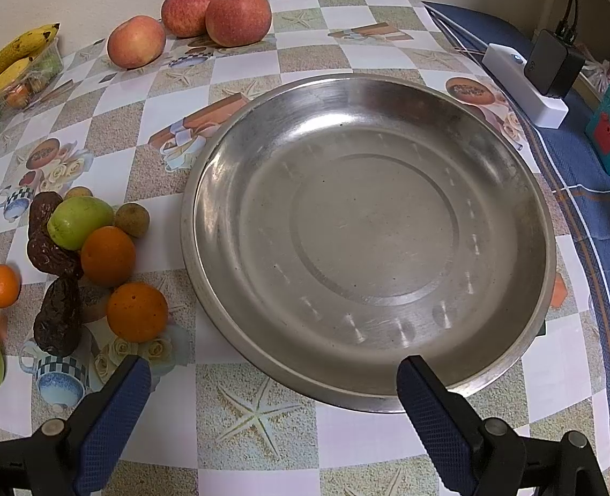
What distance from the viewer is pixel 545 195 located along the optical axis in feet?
0.721

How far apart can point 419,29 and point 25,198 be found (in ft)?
1.642

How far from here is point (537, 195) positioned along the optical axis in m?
0.182

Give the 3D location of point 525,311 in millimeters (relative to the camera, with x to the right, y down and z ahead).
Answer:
(128, 34, 156)

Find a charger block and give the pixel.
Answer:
(541, 72)

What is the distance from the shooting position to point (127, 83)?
0.298 metres

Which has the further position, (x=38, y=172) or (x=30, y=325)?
(x=38, y=172)

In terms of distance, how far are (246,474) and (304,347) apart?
7.8 cm

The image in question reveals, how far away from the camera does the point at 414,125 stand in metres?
0.240

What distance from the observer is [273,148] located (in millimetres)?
234

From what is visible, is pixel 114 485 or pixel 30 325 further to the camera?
pixel 30 325

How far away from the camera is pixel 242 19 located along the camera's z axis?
11.17 inches

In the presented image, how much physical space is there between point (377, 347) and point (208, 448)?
0.358 ft

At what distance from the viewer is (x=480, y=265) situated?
0.195 meters

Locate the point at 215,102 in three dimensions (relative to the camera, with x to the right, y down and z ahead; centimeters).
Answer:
(-7.6, -13.0, 26.4)

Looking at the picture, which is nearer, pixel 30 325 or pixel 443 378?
pixel 443 378

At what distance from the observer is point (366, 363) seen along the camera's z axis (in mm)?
168

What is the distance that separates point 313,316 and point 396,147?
14.4cm

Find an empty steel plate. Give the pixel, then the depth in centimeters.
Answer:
(370, 244), 20.4 centimeters
